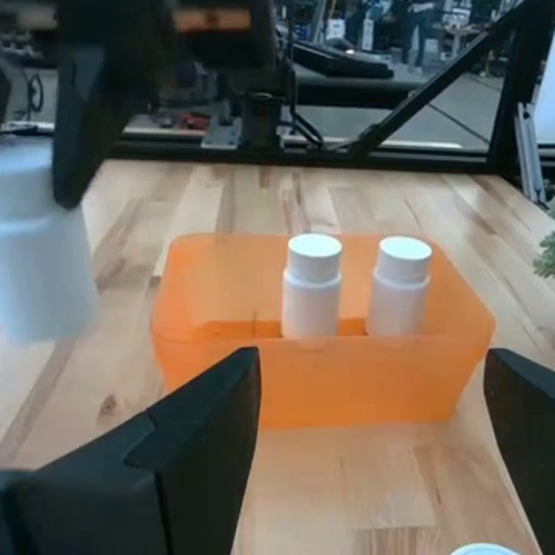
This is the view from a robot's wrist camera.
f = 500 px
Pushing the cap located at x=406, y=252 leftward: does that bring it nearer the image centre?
yes

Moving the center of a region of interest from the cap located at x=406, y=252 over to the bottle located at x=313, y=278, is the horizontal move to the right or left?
left

